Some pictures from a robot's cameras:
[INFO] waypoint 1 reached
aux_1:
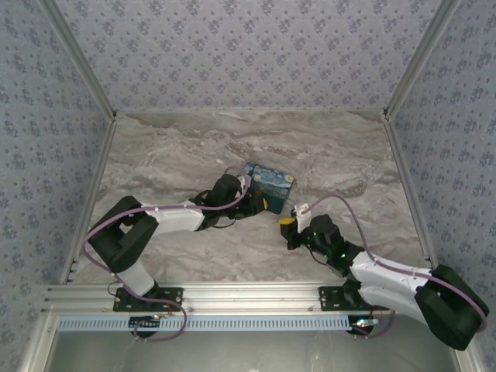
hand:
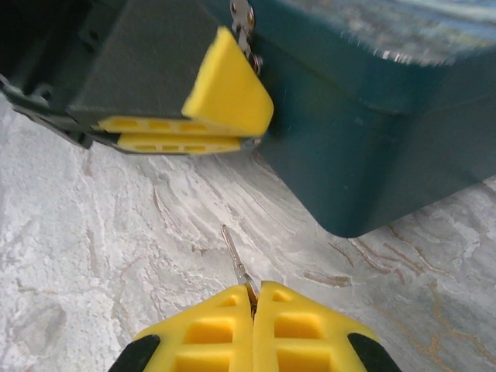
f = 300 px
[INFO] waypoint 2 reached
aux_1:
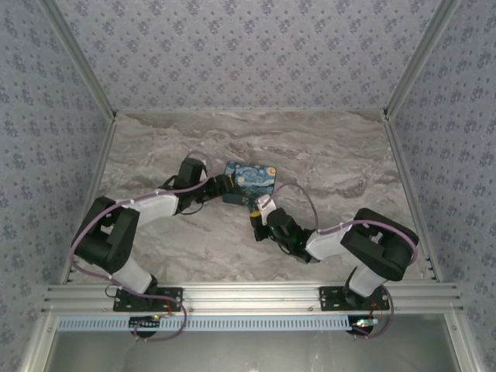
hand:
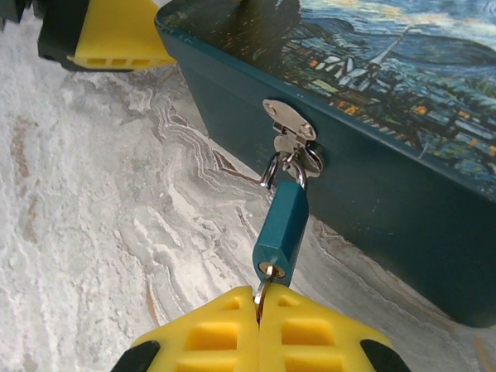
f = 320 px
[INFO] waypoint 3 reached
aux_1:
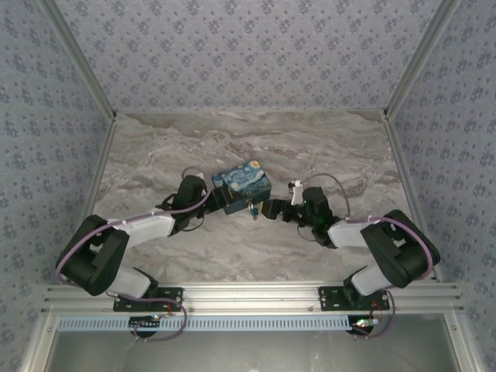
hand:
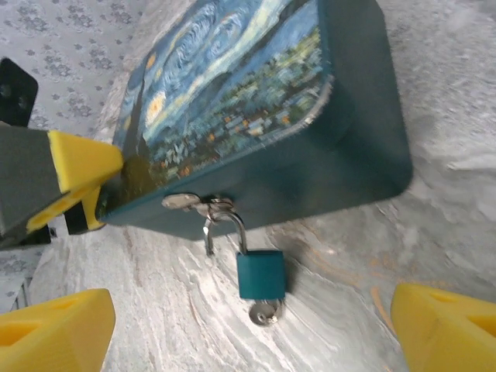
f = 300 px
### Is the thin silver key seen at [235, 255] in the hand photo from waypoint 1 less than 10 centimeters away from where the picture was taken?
no

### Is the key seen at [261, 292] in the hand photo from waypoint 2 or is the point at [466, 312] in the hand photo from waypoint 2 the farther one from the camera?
The point at [466, 312] in the hand photo from waypoint 2 is the farther one.

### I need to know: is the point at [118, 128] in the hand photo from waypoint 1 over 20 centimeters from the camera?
no

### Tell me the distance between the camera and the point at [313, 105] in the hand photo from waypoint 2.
About 9.3 centimeters from the camera.

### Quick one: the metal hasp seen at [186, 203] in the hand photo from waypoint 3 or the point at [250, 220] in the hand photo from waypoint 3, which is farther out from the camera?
The point at [250, 220] in the hand photo from waypoint 3 is further away.

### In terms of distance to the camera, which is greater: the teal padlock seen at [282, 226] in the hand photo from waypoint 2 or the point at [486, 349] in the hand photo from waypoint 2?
the point at [486, 349] in the hand photo from waypoint 2

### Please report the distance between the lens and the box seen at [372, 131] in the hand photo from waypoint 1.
Around 8.9 centimeters.

